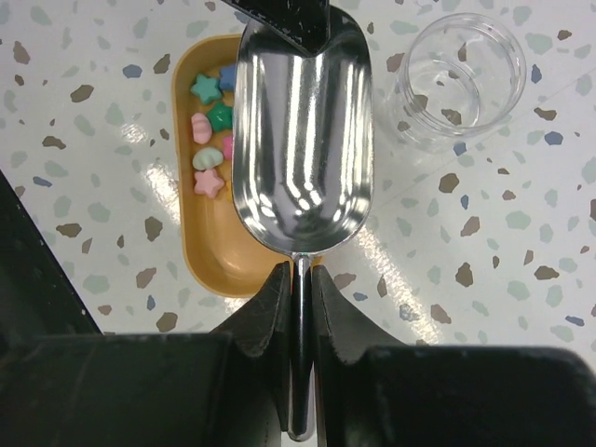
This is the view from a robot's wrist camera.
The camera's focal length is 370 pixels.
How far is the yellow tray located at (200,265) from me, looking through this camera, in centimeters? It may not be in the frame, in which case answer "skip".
27.7 cm.
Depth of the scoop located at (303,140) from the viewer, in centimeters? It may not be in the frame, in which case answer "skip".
13.5 cm.
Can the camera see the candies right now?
Yes.
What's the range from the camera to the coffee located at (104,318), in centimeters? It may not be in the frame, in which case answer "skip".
skip
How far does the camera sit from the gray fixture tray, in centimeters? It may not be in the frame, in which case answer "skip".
skip
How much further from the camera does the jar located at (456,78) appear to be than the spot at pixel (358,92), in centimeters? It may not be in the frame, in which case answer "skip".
17.6 cm.
